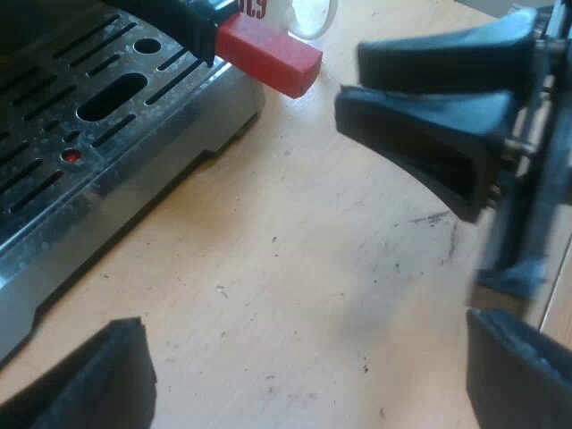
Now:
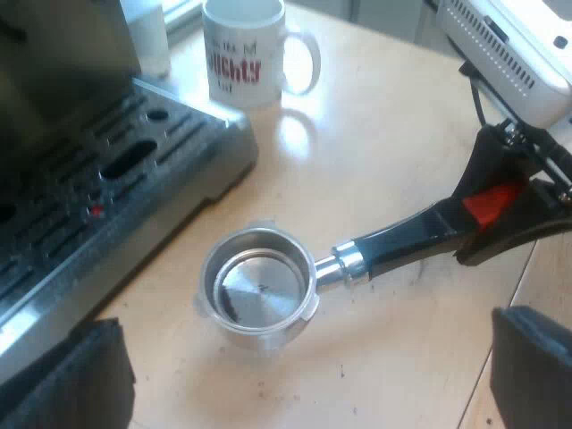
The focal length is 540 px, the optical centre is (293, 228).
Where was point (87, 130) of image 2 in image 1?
[60, 59]
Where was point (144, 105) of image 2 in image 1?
[131, 32]
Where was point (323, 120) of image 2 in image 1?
[336, 69]
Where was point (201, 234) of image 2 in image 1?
[196, 194]
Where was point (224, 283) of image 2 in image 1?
moved
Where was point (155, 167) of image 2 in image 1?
[144, 108]
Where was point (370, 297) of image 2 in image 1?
[395, 277]
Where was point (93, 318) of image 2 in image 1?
[65, 290]
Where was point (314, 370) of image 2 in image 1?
[332, 362]
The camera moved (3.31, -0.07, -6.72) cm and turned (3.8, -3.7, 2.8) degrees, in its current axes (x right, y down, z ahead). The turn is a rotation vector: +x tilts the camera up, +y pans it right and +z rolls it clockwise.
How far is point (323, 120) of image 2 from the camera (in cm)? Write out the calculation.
Match in image 1: (336, 69)
Lens distortion: small
Corrected for the turn = (336, 69) rotated by (-3.8, 3.7, -2.8) degrees = (363, 104)
Disparity in x = 363 − 323 = 40 px
Pixels from centre = 363 − 293 = 70 px
Depth = (focal length × move right − pixels from centre × move ahead) ÷ disparity = (540 × 3.31 − 70 × (-6.72)) ÷ 40 = (1787.4 − (-470.4)) ÷ 40 = 2257.8 ÷ 40 = 56.4 cm
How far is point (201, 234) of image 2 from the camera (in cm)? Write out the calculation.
Match in image 1: (196, 194)
Lens distortion: small
Corrected for the turn = (196, 194) rotated by (-3.8, 3.7, -2.8) degrees = (231, 234)
Disparity in x = 231 − 201 = 30 px
Pixels from centre = 231 − 293 = -62 px
Depth = (focal length × move right − pixels from centre × move ahead) ÷ disparity = (540 × 3.31 − (-62) × (-6.72)) ÷ 30 = (1787.4 − 416.64) ÷ 30 = 1370.76 ÷ 30 = 45.7 cm
